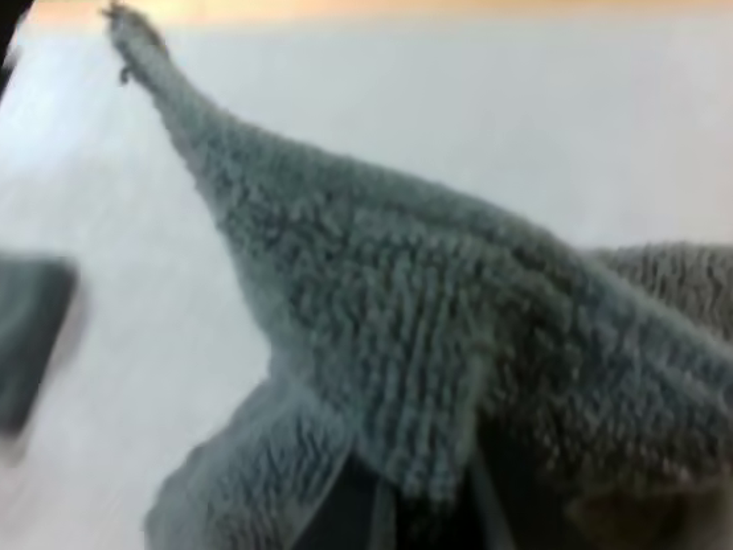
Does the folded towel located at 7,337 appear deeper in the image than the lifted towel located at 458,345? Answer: yes
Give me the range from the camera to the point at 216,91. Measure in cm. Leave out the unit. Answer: 67.9
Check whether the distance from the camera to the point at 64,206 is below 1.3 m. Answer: yes
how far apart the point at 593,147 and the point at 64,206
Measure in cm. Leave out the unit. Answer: 45.5
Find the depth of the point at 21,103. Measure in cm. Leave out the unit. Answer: 78.6
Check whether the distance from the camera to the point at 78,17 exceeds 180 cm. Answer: no
